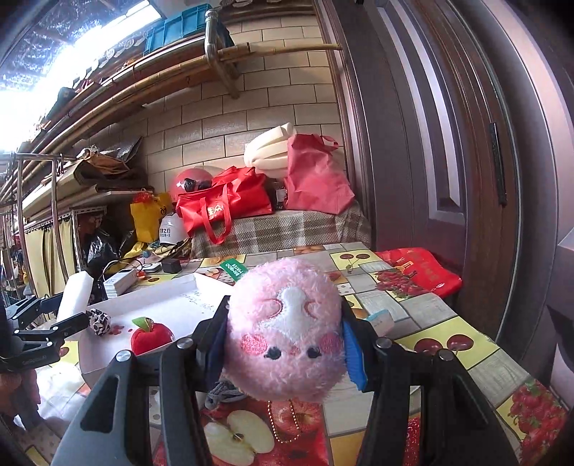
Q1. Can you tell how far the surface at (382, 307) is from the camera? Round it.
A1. approximately 0.33 m

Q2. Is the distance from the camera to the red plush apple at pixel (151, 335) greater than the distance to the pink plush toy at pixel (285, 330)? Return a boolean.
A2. true

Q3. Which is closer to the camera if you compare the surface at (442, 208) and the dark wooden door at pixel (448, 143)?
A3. the dark wooden door at pixel (448, 143)

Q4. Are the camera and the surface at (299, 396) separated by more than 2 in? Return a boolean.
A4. true

